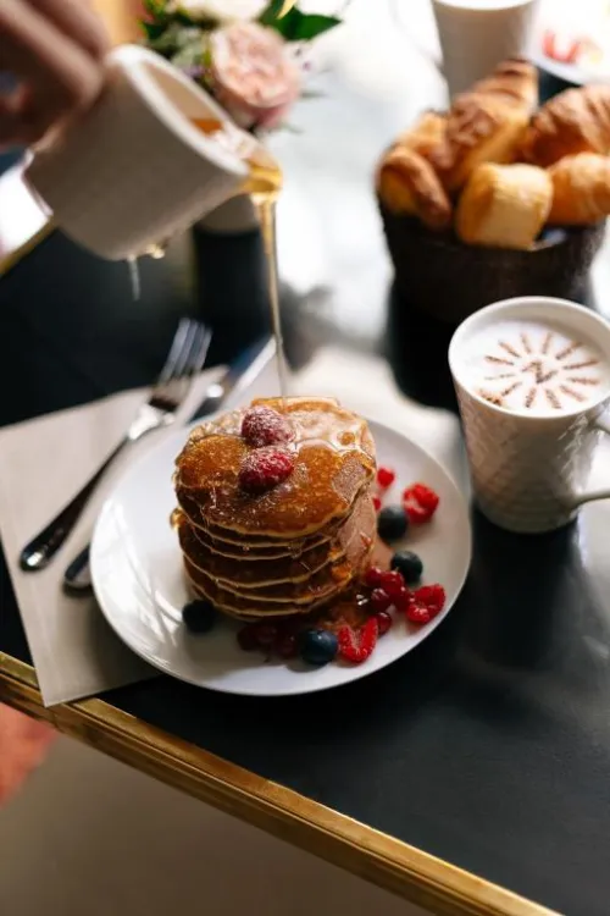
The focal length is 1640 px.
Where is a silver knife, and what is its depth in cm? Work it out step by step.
Position in the image: (205, 408)
Endpoints: (66, 589), (271, 337)
Size in pixels = sqrt((271 - 66)**2 + (589 - 337)**2) = 325 px
Real size ~ 18.8 cm
Distance = focal length * real size / size in pixels = 1640 * 18.8 / 325 = 94.9 cm
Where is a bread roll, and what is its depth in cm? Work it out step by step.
Position in the image: (477, 137)
Endpoints: (437, 174), (523, 104)
Size in pixels = sqrt((523 - 437)**2 + (174 - 104)**2) = 111 px
Real size ~ 6.4 cm
Distance = focal length * real size / size in pixels = 1640 * 6.4 / 111 = 94.6 cm
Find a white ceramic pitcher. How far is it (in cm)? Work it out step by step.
Position in the image: (138, 160)
Endpoints: (55, 221), (218, 106)
Size in pixels = sqrt((218 - 55)**2 + (221 - 106)**2) = 199 px
Real size ~ 8.4 cm
Distance = focal length * real size / size in pixels = 1640 * 8.4 / 199 = 69.2 cm
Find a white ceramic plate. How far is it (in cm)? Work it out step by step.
Position in the image: (216, 654)
Endpoints: (95, 591), (469, 558)
Size in pixels = sqrt((469 - 95)**2 + (591 - 558)**2) = 375 px
Real size ~ 19.2 cm
Distance = focal length * real size / size in pixels = 1640 * 19.2 / 375 = 84.0 cm
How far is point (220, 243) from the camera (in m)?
1.059
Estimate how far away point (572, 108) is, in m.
0.938
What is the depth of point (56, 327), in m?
1.012
